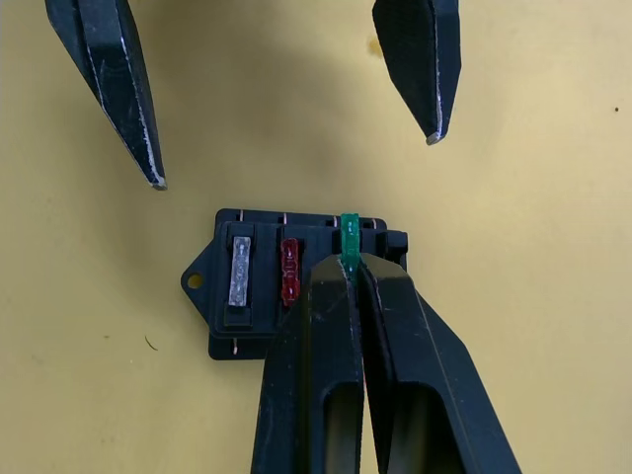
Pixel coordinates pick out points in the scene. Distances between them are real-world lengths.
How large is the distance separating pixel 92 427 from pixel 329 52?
0.161 metres

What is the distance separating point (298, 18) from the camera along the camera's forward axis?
162mm

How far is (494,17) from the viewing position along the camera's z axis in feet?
0.625

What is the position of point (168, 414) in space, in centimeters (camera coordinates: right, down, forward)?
(-4.7, 5.7, 12.2)

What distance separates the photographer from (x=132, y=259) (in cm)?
12.9

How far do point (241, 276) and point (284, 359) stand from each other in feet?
0.214

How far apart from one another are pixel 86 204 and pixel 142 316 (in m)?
0.042

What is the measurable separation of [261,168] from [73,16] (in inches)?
2.86

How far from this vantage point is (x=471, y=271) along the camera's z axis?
0.519 feet

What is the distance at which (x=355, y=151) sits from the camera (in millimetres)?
157

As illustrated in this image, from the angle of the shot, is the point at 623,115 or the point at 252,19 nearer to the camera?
the point at 252,19

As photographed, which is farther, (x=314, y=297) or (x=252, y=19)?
(x=252, y=19)

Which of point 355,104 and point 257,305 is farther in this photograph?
point 355,104

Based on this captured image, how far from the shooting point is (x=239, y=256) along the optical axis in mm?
128

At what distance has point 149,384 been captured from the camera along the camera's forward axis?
123mm

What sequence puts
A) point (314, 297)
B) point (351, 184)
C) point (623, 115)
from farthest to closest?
point (623, 115) > point (351, 184) > point (314, 297)

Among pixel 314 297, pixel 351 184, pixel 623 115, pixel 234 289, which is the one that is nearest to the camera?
pixel 314 297

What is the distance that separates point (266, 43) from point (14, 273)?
12.1 centimetres

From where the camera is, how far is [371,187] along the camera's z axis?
155 mm

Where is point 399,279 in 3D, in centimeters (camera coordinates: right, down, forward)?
(1.7, 0.9, 7.9)

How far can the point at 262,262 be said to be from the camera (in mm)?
131

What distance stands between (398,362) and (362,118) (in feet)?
0.396

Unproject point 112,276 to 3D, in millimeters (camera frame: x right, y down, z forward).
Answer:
(-67, 14, 126)
